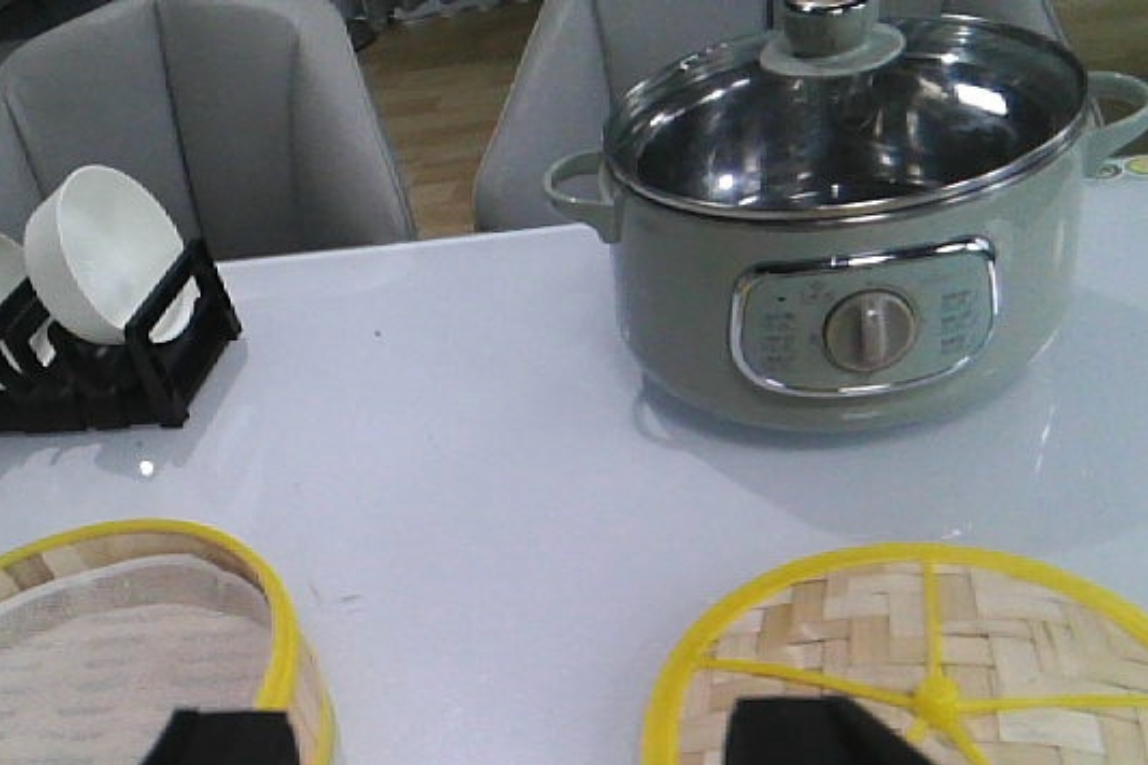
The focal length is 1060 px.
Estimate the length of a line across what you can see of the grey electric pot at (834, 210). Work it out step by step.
True size ≈ 25.7 cm
Edges: (617, 109), (1064, 308)
Size in pixels = √((1064 - 617)² + (308 - 109)²) = 489 px
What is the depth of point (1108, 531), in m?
0.492
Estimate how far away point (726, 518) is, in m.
0.546
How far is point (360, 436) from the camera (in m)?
0.663
